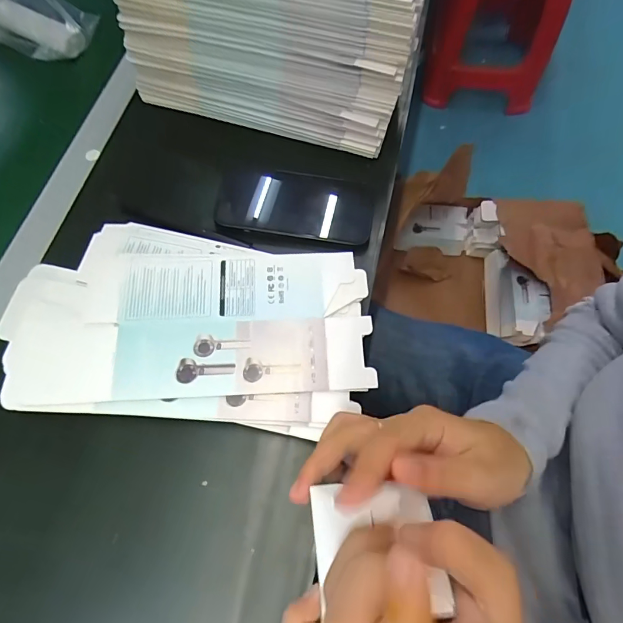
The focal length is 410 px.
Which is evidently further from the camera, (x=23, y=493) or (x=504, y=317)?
(x=504, y=317)

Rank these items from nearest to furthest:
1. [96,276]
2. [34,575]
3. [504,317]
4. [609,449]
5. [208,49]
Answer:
1. [609,449]
2. [34,575]
3. [96,276]
4. [208,49]
5. [504,317]

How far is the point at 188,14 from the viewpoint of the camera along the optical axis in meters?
0.375

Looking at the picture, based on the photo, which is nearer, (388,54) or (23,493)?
(23,493)

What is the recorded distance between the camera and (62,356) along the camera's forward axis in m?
0.320

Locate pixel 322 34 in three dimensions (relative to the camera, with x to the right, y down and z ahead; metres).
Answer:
(0.010, -0.235, 0.351)

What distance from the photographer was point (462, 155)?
0.970 metres

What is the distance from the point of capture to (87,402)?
1.008 feet

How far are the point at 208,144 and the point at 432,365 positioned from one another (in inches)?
14.32

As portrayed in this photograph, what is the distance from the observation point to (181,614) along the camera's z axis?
29.6cm

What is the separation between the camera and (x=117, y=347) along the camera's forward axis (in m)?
0.320

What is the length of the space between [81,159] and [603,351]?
0.512 meters

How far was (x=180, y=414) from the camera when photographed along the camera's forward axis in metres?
0.307

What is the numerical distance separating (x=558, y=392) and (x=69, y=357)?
364 millimetres

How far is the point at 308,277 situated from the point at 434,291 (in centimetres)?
89.0

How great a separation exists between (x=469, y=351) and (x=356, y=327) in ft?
0.766

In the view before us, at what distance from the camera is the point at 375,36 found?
34.0cm

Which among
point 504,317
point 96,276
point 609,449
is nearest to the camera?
point 609,449

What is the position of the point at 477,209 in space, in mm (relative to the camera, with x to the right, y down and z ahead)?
(476, -292, 1183)

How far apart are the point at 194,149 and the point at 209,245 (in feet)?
0.509

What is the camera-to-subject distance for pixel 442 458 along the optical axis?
0.692 ft

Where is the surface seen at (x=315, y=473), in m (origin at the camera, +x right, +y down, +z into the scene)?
(0.002, 0.087, 0.222)

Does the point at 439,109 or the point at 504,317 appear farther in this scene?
the point at 439,109
